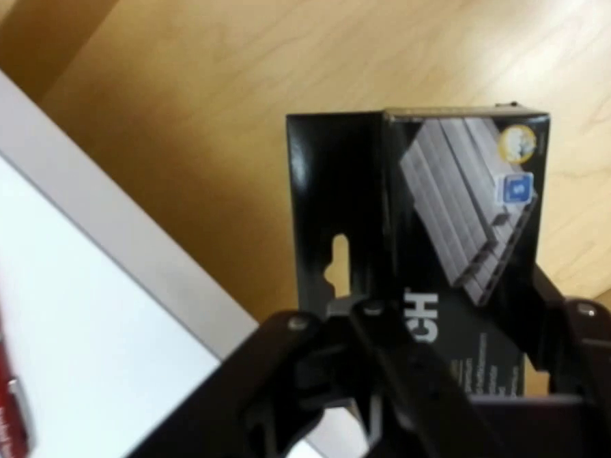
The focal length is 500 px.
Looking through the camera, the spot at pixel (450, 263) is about 13.4 centimeters away.
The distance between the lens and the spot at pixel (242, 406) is 9.3 centimeters.
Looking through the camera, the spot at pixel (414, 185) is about 12.8 centimeters away.
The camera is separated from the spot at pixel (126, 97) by 35.0 centimeters.
